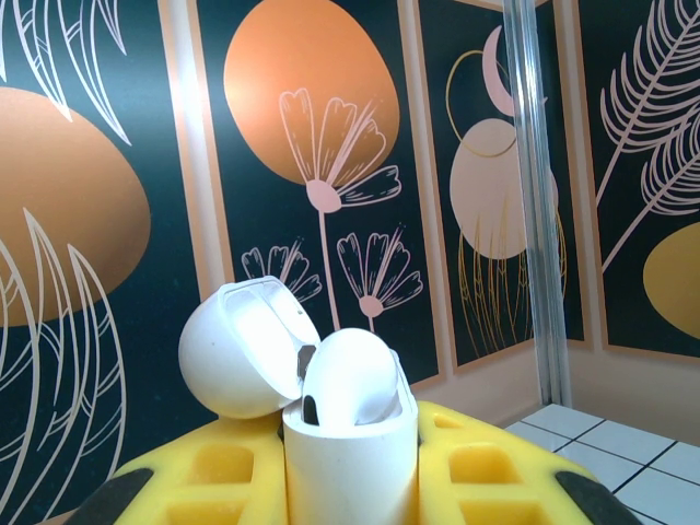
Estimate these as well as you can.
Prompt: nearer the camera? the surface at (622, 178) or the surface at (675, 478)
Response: The surface at (675, 478)

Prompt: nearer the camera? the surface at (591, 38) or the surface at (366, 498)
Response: The surface at (366, 498)

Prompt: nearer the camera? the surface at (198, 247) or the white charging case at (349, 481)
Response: The white charging case at (349, 481)

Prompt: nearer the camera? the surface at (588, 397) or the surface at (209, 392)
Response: The surface at (209, 392)

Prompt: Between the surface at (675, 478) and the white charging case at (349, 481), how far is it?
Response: 676 mm

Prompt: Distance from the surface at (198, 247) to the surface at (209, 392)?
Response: 460 mm

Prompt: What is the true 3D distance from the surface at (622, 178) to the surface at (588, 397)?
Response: 395 mm

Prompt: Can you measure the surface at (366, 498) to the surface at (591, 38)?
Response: 852 mm

